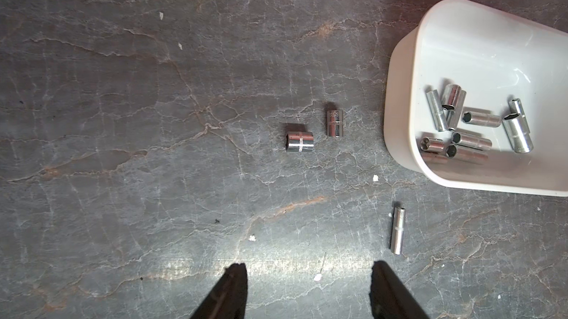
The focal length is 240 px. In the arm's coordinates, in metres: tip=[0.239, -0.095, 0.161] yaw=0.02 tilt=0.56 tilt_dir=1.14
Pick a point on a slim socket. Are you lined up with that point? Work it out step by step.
Slim socket: pixel (397, 230)
Spot straight below the gripper: (267, 195)
Gap right in the picture ≈ 0.145 m
Gap up in the picture ≈ -0.044 m
Picture right, in the arm's axes = (cos(yaw), sin(yaw)) = (cos(0.02), sin(0.02)) = (1.000, 0.020)
Picture up, in the arm's axes = (-sin(yaw), cos(yaw)) = (-0.020, 1.000)
Move = gap right × picture right + gap up × picture up = 0.145 × (1.000, 0.020) + (-0.044) × (-0.020, 1.000) = (0.146, -0.041) m
Target = tip + move = (0.239, -0.095) + (0.146, -0.041) = (0.385, -0.136) m
Distance to move = √(0.146² + (-0.041)²) = 0.152 m
Lined up (within 0.02 m)? 0.152 ≥ 0.02, so no
